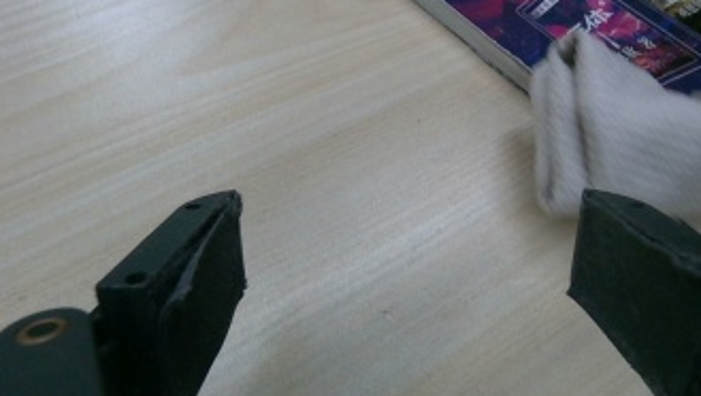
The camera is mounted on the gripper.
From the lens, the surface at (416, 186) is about 14.8 cm away.
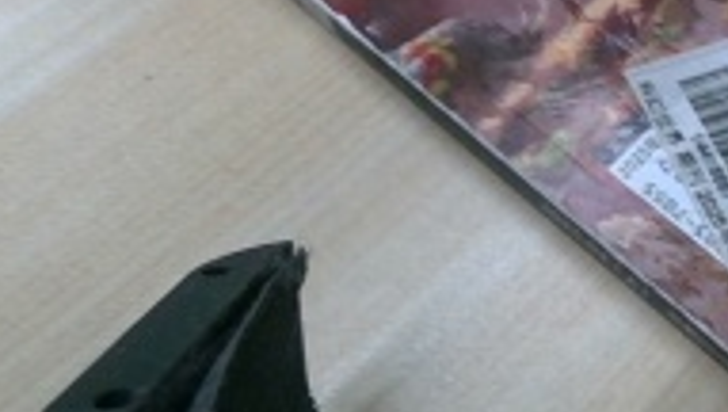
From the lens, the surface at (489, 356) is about 11.5 cm away.
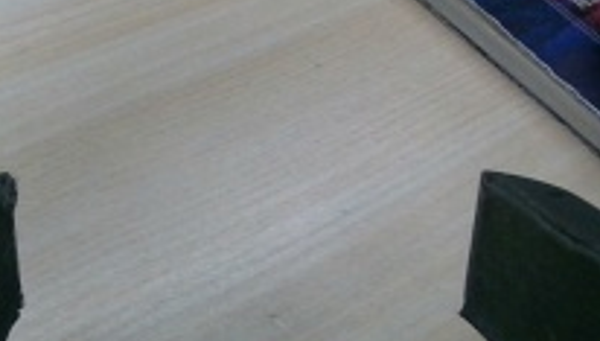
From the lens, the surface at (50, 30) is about 15.6 cm away.
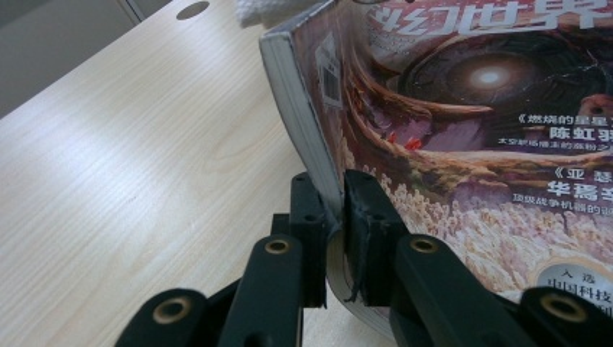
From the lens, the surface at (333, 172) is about 8.4 cm away.
